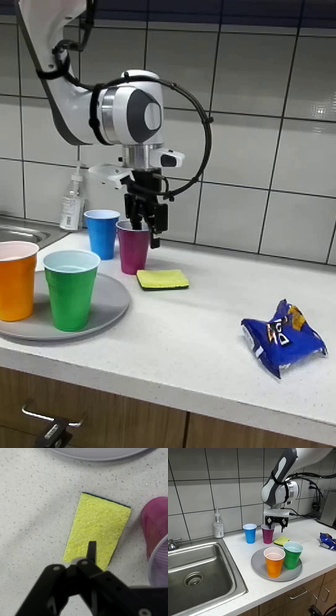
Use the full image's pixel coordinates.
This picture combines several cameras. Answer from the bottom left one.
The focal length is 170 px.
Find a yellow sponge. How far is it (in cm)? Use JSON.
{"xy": [98, 525], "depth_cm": 23.3}
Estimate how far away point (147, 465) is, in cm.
21.6
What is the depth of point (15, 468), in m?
0.217
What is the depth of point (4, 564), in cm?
28.3
